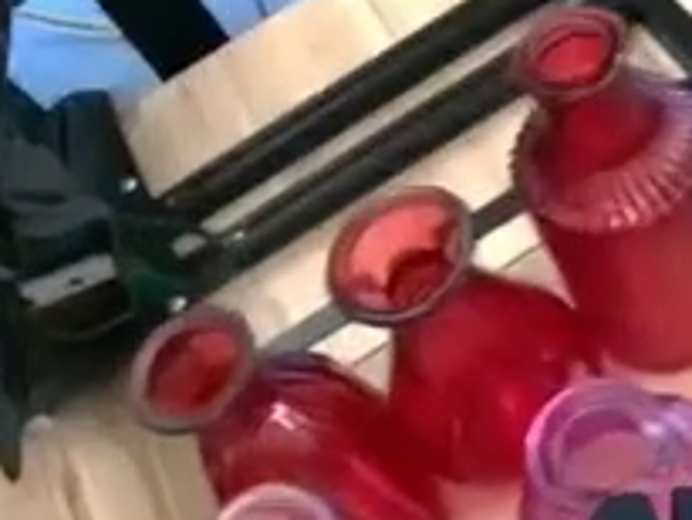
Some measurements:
How much more distant than the surface at column 659, row 126 is the surface at column 28, row 271?
0.175 m.
Which object, the surface at column 349, row 498 or the surface at column 79, row 275, has more distance to the camera?
The surface at column 79, row 275.
is the surface at column 616, row 55 closer than 0.21 m to the camera
No.
Depth to the surface at column 177, row 184, please.
0.699 m.
what is distance of the surface at column 396, row 211 to the camera
0.305 m.
